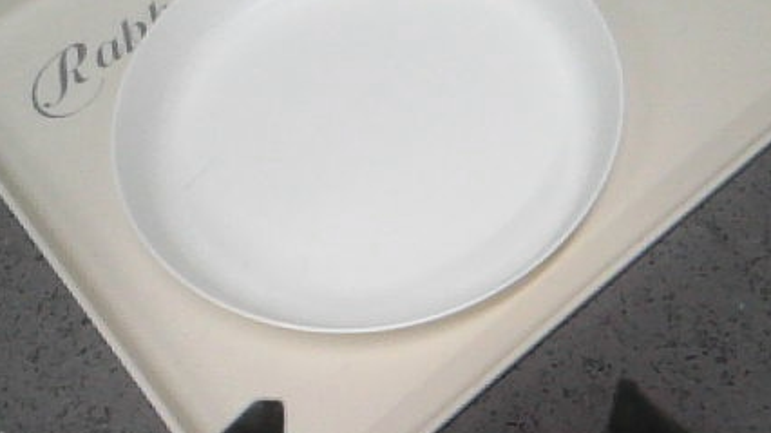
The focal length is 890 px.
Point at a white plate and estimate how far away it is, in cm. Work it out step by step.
Pixel: (370, 115)
Edge pixels: (116, 121), (621, 121)
Apparent span = 621 − 116 = 505 px
Actual span ≈ 18.4 cm
Distance from the camera = focal length × actual span ÷ apparent span = 890 × 18.4 ÷ 505 = 32.4 cm
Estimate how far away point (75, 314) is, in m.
0.31
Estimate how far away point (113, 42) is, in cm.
36.9
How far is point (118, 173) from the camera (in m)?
0.32
